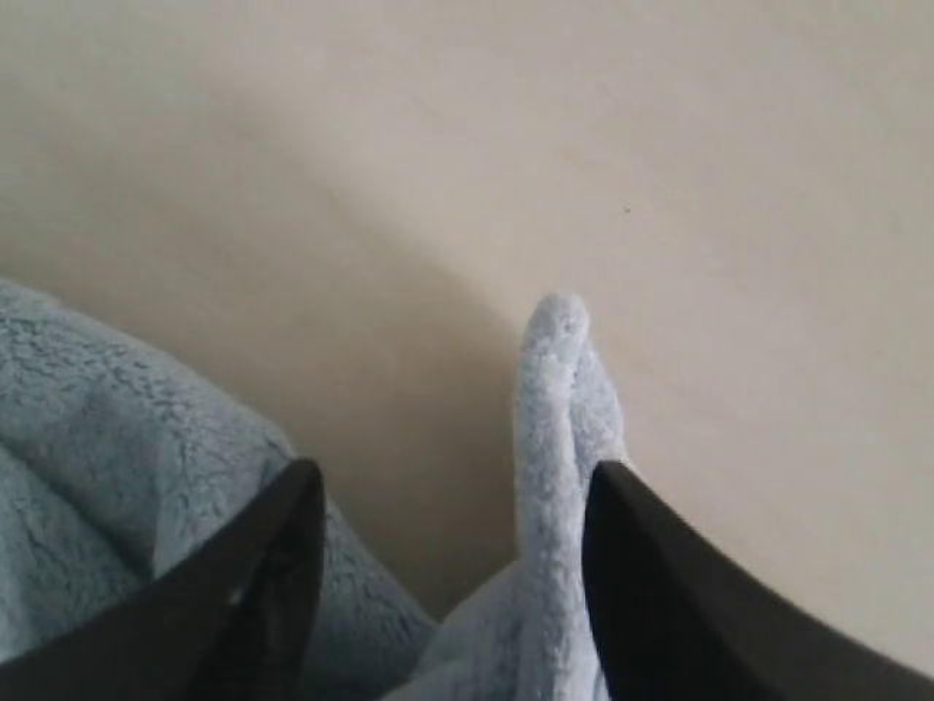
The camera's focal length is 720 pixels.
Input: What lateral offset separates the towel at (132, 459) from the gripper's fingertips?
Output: 71 millimeters left, more or less.
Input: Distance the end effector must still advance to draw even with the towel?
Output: About 36 millimeters along the axis.
